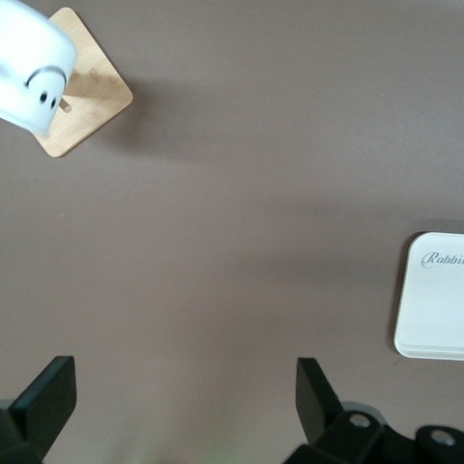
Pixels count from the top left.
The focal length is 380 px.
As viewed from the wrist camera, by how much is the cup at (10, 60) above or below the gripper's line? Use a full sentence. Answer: The up/down move of the end effector in its own frame that lines it up with the cup at (10, 60) is 0.189 m up.
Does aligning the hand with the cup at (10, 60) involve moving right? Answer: No.
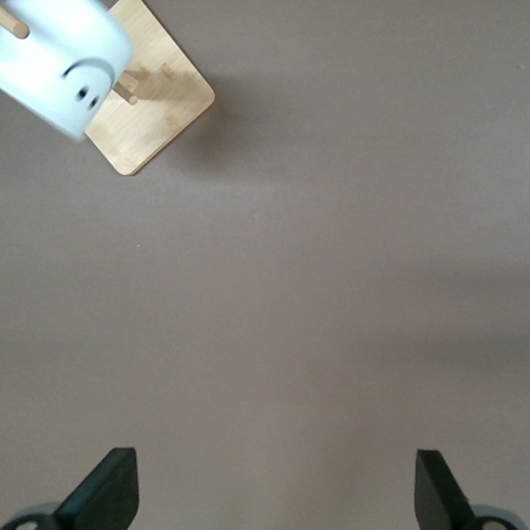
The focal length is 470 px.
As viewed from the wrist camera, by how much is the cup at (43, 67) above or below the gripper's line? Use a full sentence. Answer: The up/down move of the end effector in its own frame that lines it up with the cup at (43, 67) is 0.203 m up.
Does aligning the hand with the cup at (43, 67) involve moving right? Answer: No.
